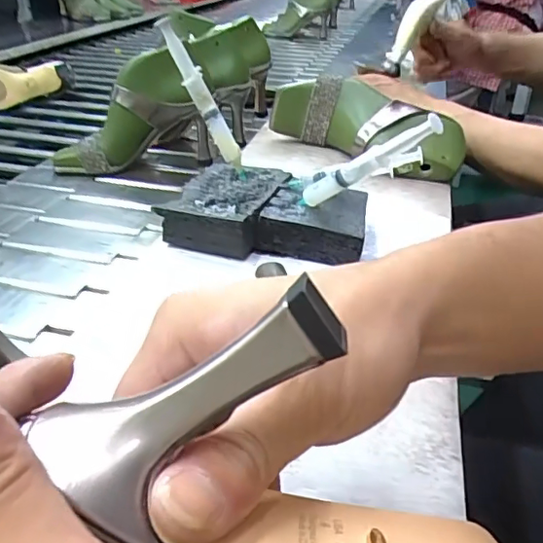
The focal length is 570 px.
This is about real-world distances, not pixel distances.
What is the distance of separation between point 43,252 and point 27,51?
1116mm

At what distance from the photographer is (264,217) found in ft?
1.529

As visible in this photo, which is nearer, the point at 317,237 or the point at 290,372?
the point at 290,372

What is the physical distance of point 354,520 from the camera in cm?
17.5

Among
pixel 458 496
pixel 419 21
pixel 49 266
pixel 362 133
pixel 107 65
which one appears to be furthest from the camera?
pixel 107 65

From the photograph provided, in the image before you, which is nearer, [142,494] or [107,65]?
[142,494]

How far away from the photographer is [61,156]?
0.758 metres

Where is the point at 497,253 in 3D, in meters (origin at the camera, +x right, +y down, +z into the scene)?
(0.092, -0.007, 0.230)

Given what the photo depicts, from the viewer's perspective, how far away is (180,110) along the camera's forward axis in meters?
0.751

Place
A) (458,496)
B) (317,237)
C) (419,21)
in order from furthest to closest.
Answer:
(419,21), (317,237), (458,496)

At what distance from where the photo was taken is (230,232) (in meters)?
0.453

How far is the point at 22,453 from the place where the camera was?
0.428 feet

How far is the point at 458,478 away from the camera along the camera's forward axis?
0.292 meters

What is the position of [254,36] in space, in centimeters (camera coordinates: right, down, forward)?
(-2.8, -39.2, 95.6)

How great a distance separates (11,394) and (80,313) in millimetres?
349

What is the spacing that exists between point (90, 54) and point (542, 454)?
1.547 metres

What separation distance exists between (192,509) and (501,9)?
8.240 feet

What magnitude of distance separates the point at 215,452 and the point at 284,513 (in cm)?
3.4

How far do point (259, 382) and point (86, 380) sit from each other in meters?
0.330

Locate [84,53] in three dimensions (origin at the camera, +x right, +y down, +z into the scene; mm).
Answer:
(-527, -615, 1614)

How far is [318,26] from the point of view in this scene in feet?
6.725

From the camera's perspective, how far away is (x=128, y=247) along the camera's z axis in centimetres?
60.0

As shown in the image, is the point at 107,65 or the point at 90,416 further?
the point at 107,65
